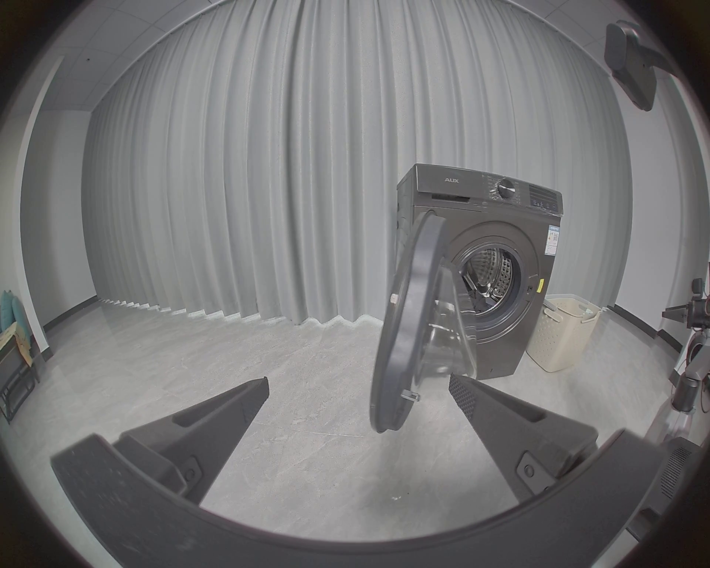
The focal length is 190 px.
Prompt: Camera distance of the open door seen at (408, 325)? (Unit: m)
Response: 0.219 metres

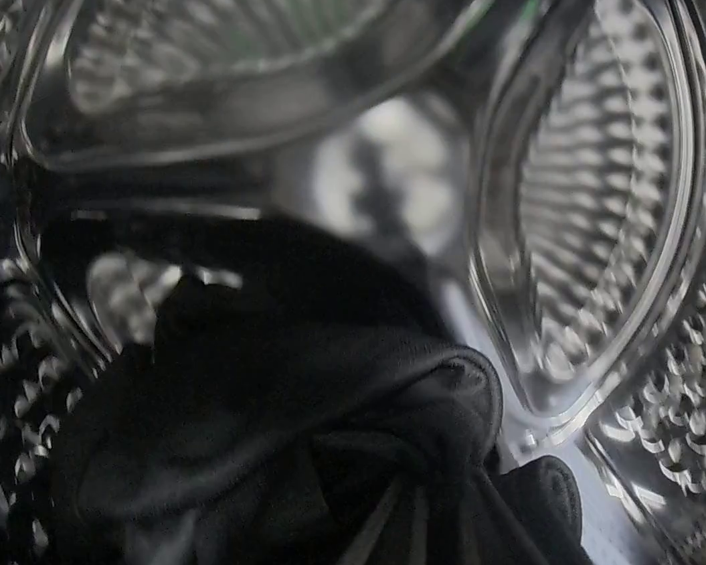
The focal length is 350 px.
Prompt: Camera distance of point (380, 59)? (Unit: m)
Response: 0.143 metres

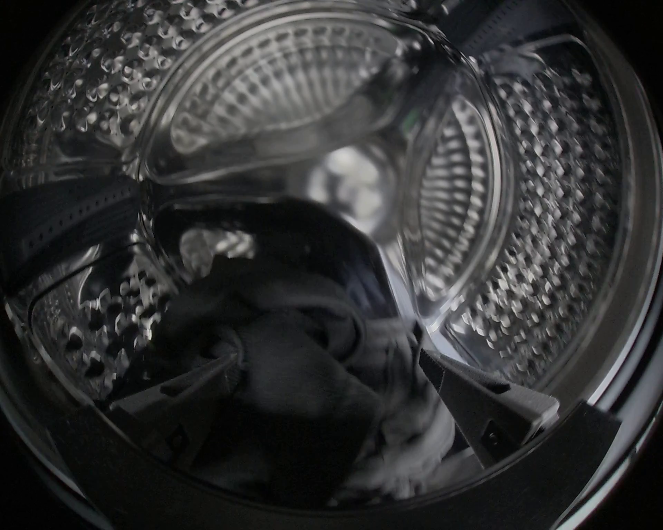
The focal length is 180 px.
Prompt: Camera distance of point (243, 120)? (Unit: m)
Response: 0.128 metres

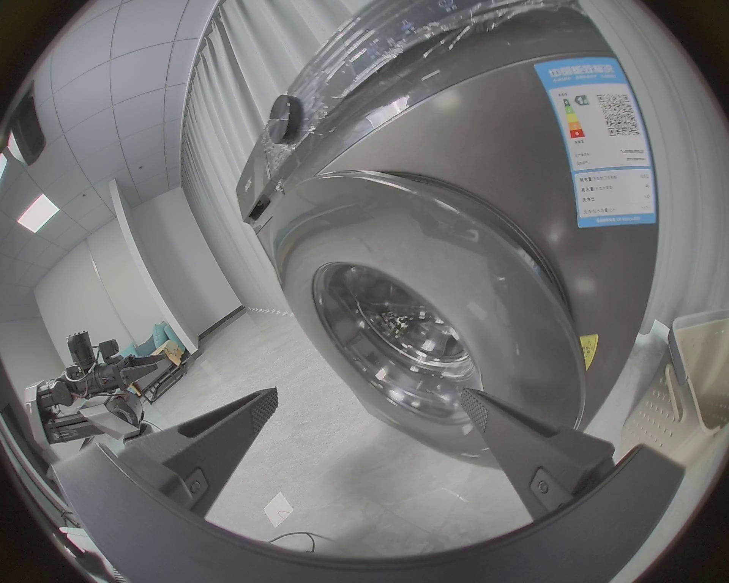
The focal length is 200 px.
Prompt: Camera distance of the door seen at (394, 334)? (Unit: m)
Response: 0.459 metres

